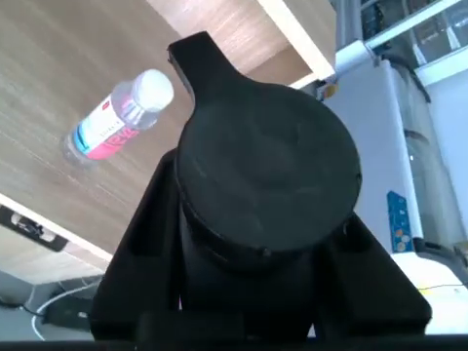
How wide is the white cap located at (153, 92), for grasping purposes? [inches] That'd be about 1.5 in.
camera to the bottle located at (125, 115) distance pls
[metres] I'd say 0.325 m.
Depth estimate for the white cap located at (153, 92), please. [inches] It's roughly 12.1 in from the lens.
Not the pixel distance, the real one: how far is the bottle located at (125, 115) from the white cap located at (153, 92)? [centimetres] My estimate is 4.1 cm.
